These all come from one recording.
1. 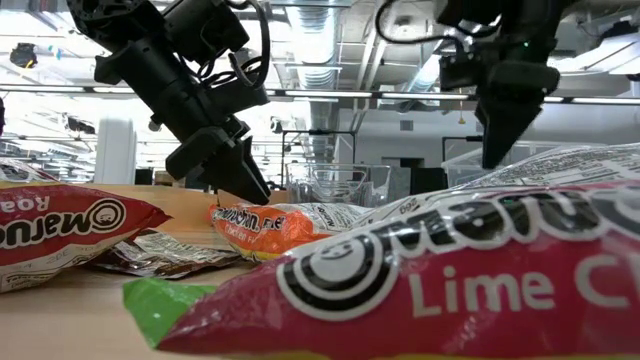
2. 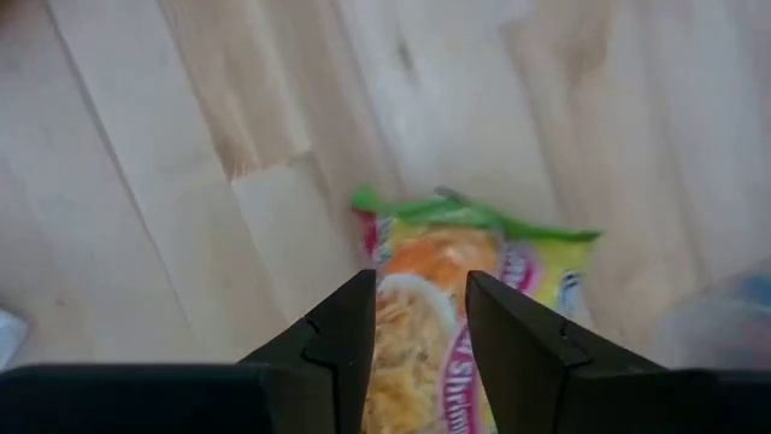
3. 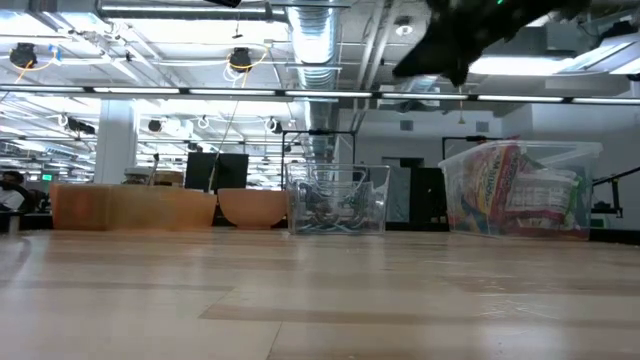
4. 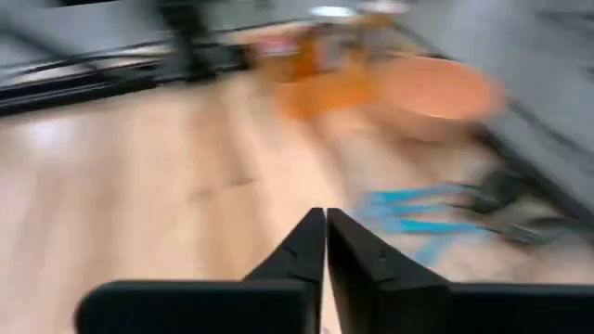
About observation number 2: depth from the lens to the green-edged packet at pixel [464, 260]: 6 inches
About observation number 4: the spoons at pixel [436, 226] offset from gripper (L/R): right by 6 inches
